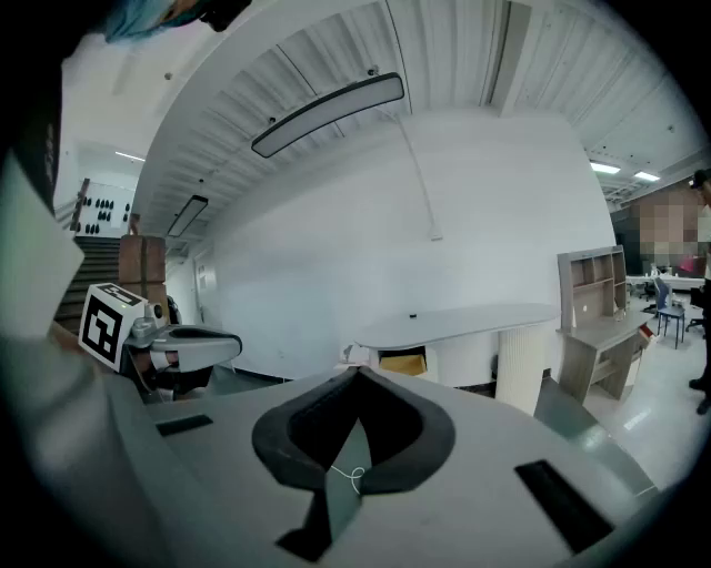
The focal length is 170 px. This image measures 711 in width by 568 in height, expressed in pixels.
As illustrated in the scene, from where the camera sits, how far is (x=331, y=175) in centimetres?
144.9

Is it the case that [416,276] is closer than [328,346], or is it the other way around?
[416,276]

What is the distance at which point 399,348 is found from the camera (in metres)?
0.687

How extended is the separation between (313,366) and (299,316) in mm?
529

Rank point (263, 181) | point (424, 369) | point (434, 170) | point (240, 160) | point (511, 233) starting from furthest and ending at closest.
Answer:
1. point (263, 181)
2. point (240, 160)
3. point (434, 170)
4. point (511, 233)
5. point (424, 369)

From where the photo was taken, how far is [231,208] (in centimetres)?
202.4

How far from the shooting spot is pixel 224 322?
2112 millimetres

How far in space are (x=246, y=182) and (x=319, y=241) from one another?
1.463m

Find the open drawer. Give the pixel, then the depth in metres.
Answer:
[402,362], 0.838 metres

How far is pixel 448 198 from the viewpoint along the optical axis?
1.120 meters

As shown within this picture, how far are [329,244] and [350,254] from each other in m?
0.230

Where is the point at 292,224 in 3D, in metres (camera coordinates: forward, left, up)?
(1.607, 0.672, 0.612)

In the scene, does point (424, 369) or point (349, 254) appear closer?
point (424, 369)

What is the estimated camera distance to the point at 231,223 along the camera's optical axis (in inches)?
79.12

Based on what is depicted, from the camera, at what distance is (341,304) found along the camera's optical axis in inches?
56.61

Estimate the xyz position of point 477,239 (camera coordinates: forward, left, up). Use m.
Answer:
(1.063, -0.876, 0.332)

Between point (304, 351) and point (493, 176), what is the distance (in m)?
2.312

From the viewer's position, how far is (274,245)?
5.554 feet
